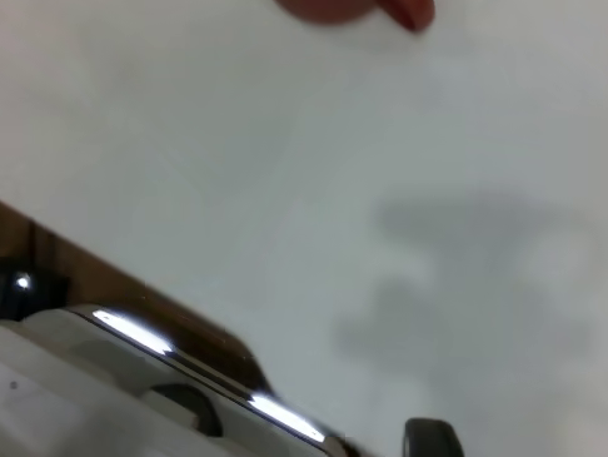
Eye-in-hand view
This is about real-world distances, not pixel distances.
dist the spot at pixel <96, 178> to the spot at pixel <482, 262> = 274 millimeters.
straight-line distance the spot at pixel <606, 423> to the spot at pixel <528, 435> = 51 millimeters.
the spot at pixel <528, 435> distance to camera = 510 millimeters.
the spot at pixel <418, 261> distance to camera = 519 millimeters.
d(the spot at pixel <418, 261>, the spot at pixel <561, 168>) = 111 millimeters.
